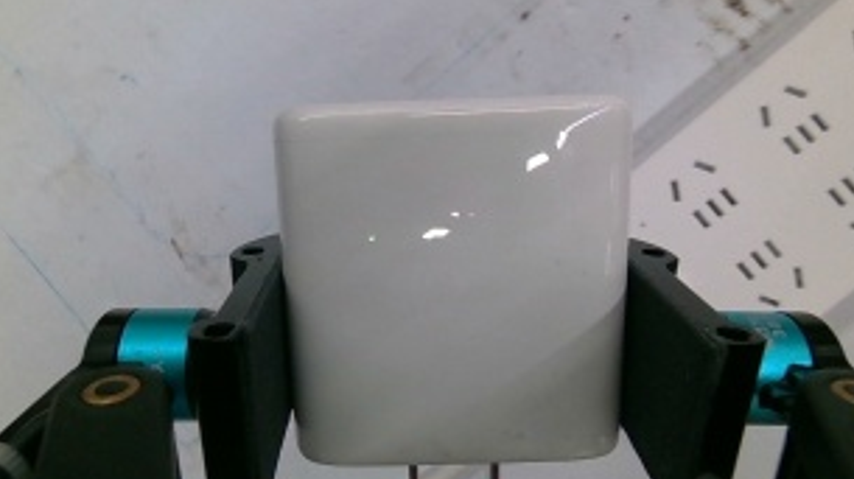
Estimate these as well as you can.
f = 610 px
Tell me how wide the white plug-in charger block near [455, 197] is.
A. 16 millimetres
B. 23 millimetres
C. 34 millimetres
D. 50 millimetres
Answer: D.
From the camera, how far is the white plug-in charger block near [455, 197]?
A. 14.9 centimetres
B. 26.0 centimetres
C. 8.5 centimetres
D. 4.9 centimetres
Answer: C.
